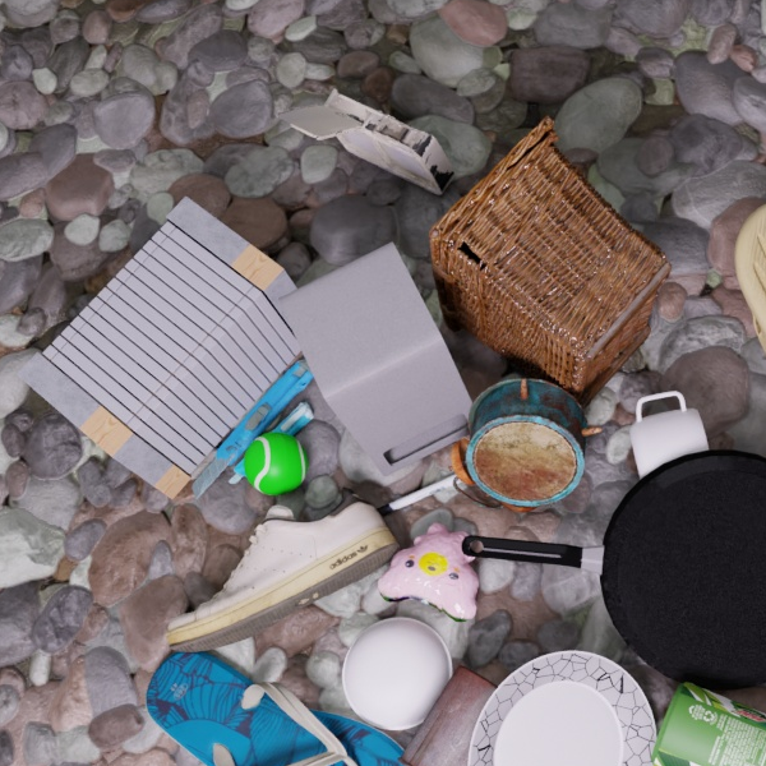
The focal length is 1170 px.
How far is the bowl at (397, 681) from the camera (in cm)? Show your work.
Edges: (397, 617), (397, 732)
Real size across the line of sight ~ 11.2 cm
Size in pixels = 732 - 617 = 115 px
Distance = focal length * real size / size in pixels = 1170 * 11.2 / 115 = 113.9 cm
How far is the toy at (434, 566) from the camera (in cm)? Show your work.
Edges: (378, 580), (479, 580)
Real size across the line of sight ~ 10.0 cm
Size in pixels = 479 - 378 = 101 px
Distance = focal length * real size / size in pixels = 1170 * 10.0 / 101 = 115.8 cm
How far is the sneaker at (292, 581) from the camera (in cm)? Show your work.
Edges: (165, 639), (386, 523)
Real size across the line of sight ~ 24.6 cm
Size in pixels = sqrt((386 - 165)**2 + (639 - 523)**2) = 250 px
Distance = focal length * real size / size in pixels = 1170 * 24.6 / 250 = 115.1 cm
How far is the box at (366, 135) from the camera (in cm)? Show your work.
Edges: (293, 109), (450, 180)
Real size across the line of sight ~ 18.6 cm
Size in pixels = sqrt((450 - 293)**2 + (180 - 109)**2) = 172 px
Distance = focal length * real size / size in pixels = 1170 * 18.6 / 172 = 126.5 cm
